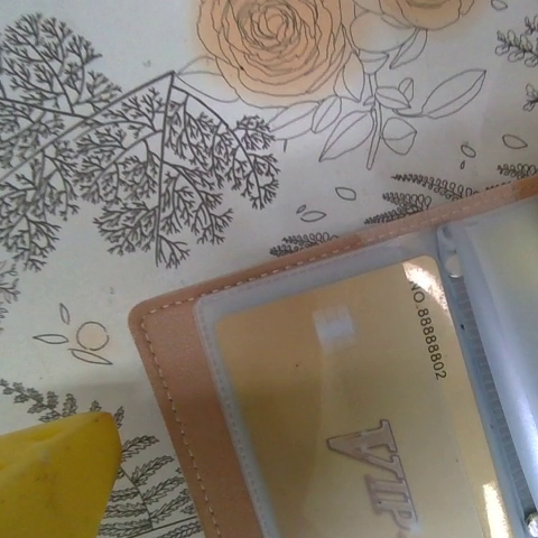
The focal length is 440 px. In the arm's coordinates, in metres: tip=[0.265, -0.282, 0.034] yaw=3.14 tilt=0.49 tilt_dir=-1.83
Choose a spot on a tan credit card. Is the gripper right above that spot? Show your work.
Tan credit card: at (361, 442)
Going straight down, the gripper lands at: (329, 417)
Gap right in the image ≈ 0.007 m
Gap up in the image ≈ -0.006 m
Image right, in the arm's axes = (cos(yaw), sin(yaw)) = (cos(3.14), sin(3.14)) = (-1.000, 0.002)
Image up, in the arm's axes = (-sin(yaw), cos(yaw)) = (-0.002, -1.000)
Move = gap right × image right + gap up × image up = 0.007 × (-1.000, 0.002) + (-0.006) × (-0.002, -1.000) = (-0.007, 0.006) m
Goal = tip + move = (0.265, -0.282) + (-0.007, 0.006) = (0.258, -0.276) m
Length of the move = √((-0.007)² + 0.006²) = 0.009 m
Lined up (within 0.02 m)? 0.009 < 0.02, so yes
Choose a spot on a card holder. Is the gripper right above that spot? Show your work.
Card holder: at (174, 325)
Going straight down, the gripper lands at: (329, 417)
Gap right in the image ≈ -0.036 m
Gap up in the image ≈ 0.022 m
Image right, in the arm's axes = (cos(yaw), sin(yaw)) = (cos(3.14), sin(3.14)) = (-1.000, 0.002)
Image up, in the arm's axes = (-sin(yaw), cos(yaw)) = (-0.002, -1.000)
Move = gap right × image right + gap up × image up = -0.036 × (-1.000, 0.002) + 0.022 × (-0.002, -1.000) = (0.036, -0.022) m
Goal = tip + move = (0.265, -0.282) + (0.036, -0.022) = (0.301, -0.304) m
Length of the move = √(0.036² + (-0.022)²) = 0.042 m
Lined up (within 0.02 m)? 0.042 ≥ 0.02, so no
